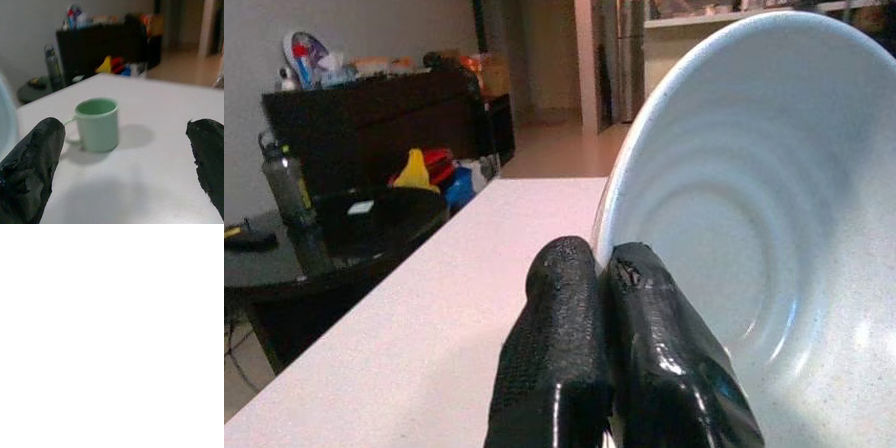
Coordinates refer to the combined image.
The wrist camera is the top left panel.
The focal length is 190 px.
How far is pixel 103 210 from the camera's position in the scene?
0.251m

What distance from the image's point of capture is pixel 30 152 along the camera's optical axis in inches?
2.59

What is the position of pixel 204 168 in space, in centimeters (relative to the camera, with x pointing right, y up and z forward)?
(4.1, -2.5, 8.3)

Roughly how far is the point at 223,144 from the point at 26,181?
72mm

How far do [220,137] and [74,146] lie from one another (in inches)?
12.70

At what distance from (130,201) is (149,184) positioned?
1.59 inches

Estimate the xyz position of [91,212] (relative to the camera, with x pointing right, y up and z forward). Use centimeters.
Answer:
(-2.7, -13.1, 24.8)

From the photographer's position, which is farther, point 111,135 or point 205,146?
point 111,135

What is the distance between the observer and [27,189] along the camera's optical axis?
0.061 metres

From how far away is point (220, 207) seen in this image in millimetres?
74

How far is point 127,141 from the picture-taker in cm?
37.3

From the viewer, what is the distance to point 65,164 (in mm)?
330

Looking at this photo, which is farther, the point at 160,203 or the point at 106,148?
the point at 106,148

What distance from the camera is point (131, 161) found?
1.069ft

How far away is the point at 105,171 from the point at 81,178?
4.0 cm

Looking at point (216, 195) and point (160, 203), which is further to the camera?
point (160, 203)

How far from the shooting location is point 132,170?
308 millimetres
